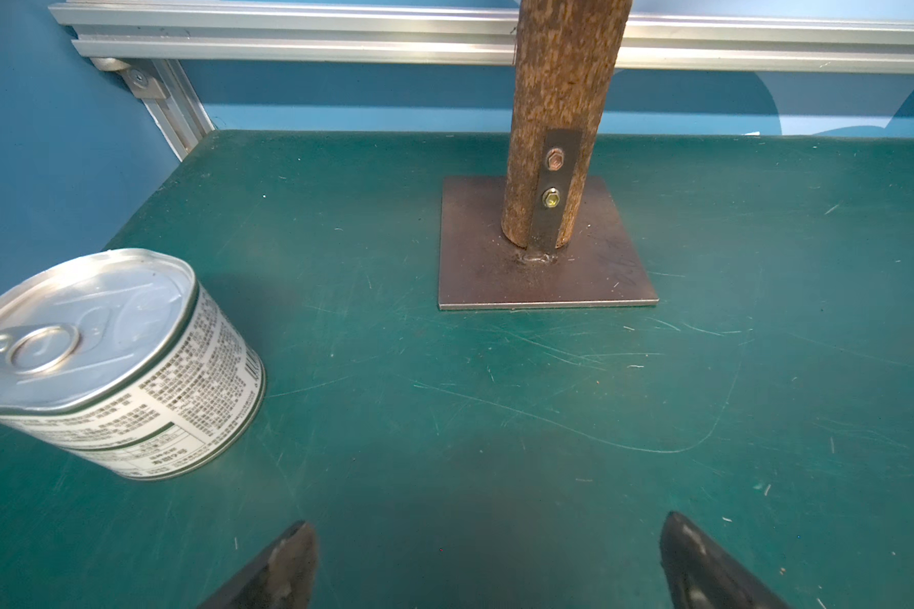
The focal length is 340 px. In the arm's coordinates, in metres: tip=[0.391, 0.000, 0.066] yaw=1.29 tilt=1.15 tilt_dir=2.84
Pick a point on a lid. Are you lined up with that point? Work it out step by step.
Lid: at (90, 317)
Spot straight below the gripper: (480, 558)
Error right in the picture: about -0.161 m
Error up in the picture: about 0.072 m
Picture right, in the arm's axes = (cos(yaw), sin(yaw)) = (cos(1.29), sin(1.29)) = (0.277, 0.961)
Picture up, in the arm's axes = (-sin(yaw), cos(yaw)) = (-0.961, 0.277)
Move = error right * picture right + error up * picture up = -0.161 * (0.277, 0.961) + 0.072 * (-0.961, 0.277) = (-0.114, -0.135) m
Goal = tip + move = (0.391, 0.000) + (-0.114, -0.135) = (0.277, -0.135) m
Length of the move = sqrt((-0.114)^2 + (-0.135)^2) = 0.177 m
Lined up (within 0.02 m)? 0.177 >= 0.02, so no
